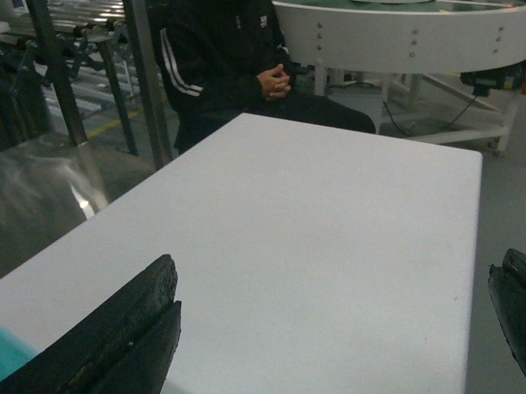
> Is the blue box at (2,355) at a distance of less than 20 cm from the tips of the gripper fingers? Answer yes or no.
no
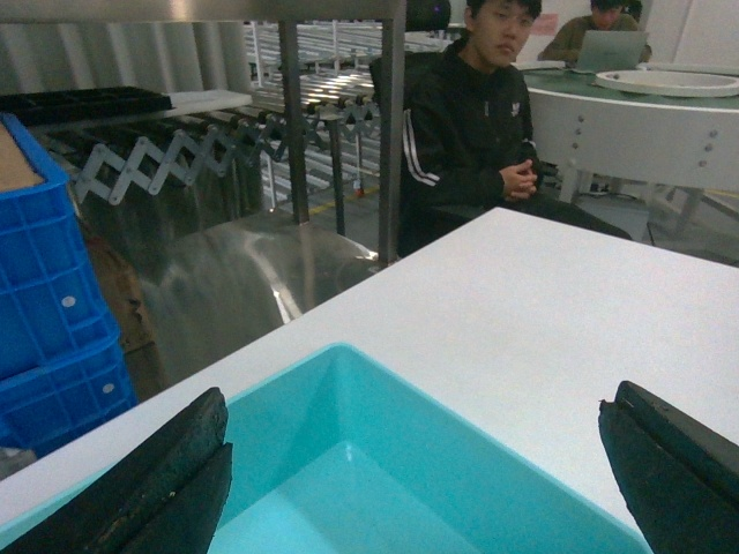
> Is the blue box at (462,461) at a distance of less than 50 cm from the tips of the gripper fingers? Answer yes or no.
yes
